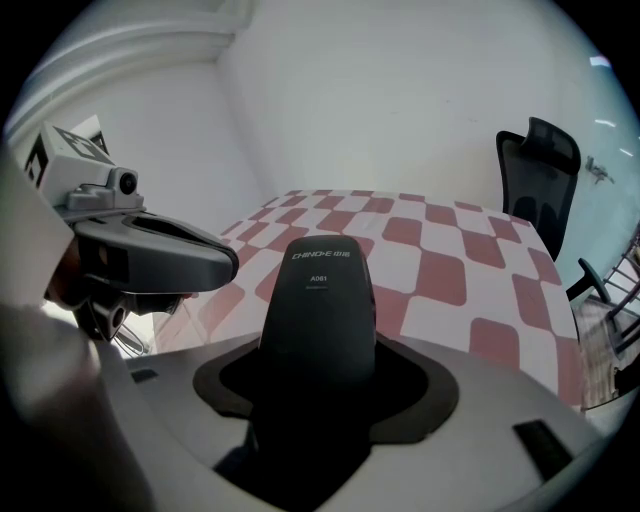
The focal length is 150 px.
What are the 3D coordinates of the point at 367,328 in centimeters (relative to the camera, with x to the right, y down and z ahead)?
(2.4, 3.8, 7.5)

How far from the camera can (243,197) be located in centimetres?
128.5

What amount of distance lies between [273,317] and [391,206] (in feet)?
1.099

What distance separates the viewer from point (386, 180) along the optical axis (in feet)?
2.698

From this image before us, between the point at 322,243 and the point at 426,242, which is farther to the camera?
the point at 426,242

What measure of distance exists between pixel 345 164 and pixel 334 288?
1011mm

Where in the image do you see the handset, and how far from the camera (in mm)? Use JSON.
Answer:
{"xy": [317, 291], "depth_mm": 90}

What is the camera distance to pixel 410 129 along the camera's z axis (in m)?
0.570

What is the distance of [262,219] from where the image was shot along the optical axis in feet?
1.387

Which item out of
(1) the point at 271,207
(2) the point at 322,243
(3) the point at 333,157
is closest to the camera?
(2) the point at 322,243

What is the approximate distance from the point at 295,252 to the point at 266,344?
0.062m

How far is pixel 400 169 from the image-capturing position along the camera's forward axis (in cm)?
73.6

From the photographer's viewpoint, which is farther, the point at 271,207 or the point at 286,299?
the point at 271,207

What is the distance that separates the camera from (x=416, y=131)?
1.838 ft

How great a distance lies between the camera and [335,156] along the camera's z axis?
2.861 feet

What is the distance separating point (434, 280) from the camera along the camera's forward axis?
0.539ft

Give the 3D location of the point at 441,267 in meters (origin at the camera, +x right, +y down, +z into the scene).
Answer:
(0.163, 0.015, 0.175)

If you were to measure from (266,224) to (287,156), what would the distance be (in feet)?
3.084
